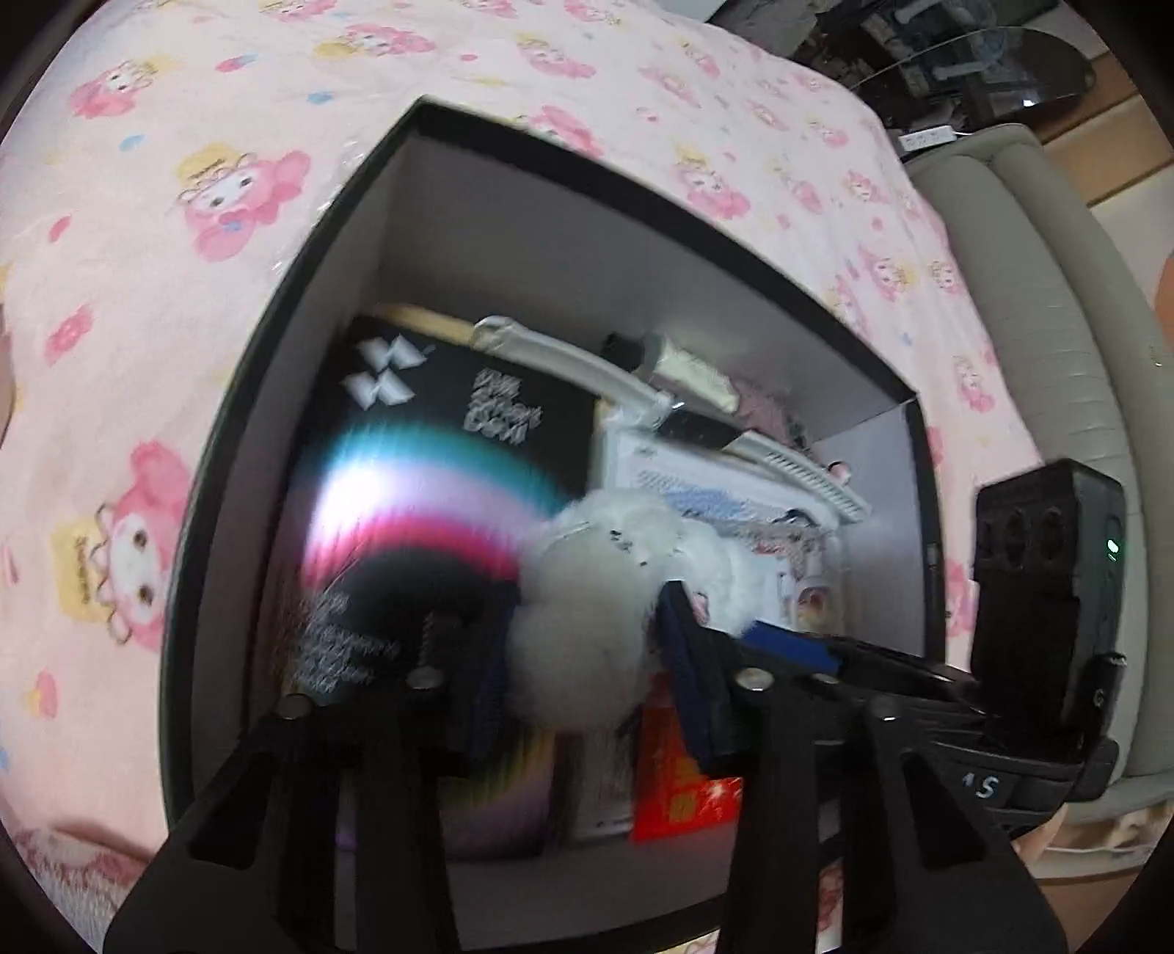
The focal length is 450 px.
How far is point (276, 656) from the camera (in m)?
0.10
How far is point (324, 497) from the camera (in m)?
0.12
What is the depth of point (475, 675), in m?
0.08
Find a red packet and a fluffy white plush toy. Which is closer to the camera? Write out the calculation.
Red packet: at (679, 800), depth ≈ 15.0 cm
Fluffy white plush toy: at (596, 568), depth ≈ 12.2 cm
Compare the depths: 12.2 < 15.0
Answer: fluffy white plush toy
